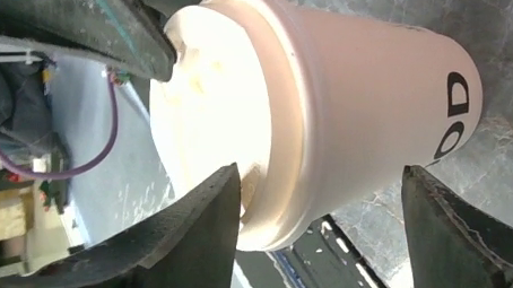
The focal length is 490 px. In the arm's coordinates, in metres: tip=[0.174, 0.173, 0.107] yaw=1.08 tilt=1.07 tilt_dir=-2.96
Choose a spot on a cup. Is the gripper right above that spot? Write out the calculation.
Cup: at (327, 98)
Where the gripper would land: (321, 175)
Offset right in the image ≈ 0.004 m
Offset up in the image ≈ 0.024 m
Image right, in the arm's axes = (cos(yaw), sin(yaw)) = (cos(1.08), sin(1.08)) = (0.471, 0.882)
Image up, in the arm's axes = (-sin(yaw), cos(yaw)) = (-0.882, 0.471)
Move = offset right × image right + offset up × image up = 0.004 × (0.471, 0.882) + 0.024 × (-0.882, 0.471) = (-0.019, 0.015) m
Goal = tip + move = (0.174, 0.173) + (-0.019, 0.015) = (0.155, 0.188) m
Distance to move = √((-0.019)² + 0.015²) = 0.024 m
Lined up (within 0.02 m)? 0.024 ≥ 0.02, so no
